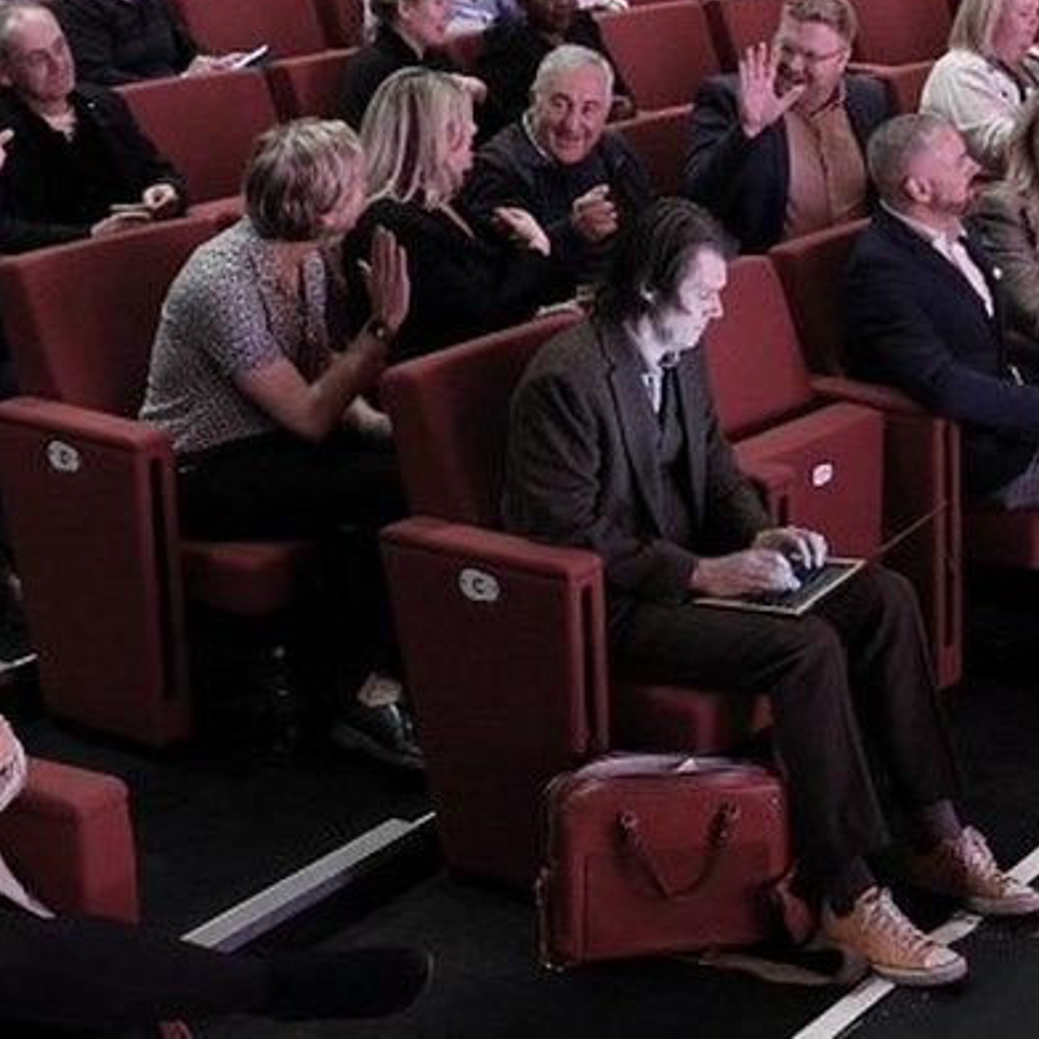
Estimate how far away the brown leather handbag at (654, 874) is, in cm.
323.0
